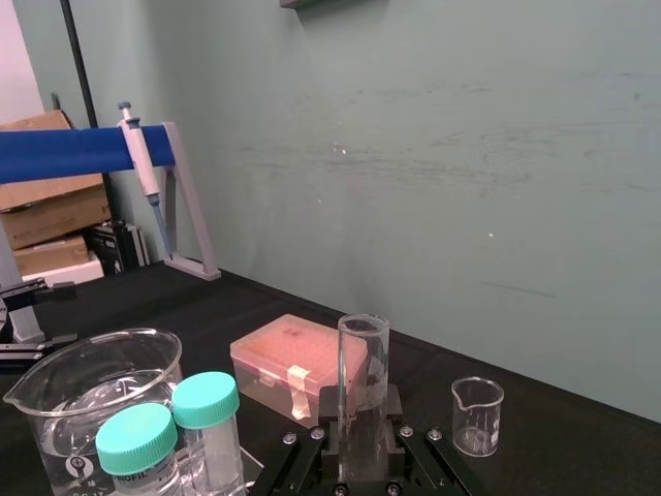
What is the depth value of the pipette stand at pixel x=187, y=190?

70.4 cm

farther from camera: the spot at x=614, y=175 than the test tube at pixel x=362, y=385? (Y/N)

Y

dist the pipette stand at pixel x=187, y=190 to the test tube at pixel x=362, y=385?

63.9 cm

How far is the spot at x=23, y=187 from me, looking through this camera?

151.5 cm

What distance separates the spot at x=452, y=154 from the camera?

69.3 cm

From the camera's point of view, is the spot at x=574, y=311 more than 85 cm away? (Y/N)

N

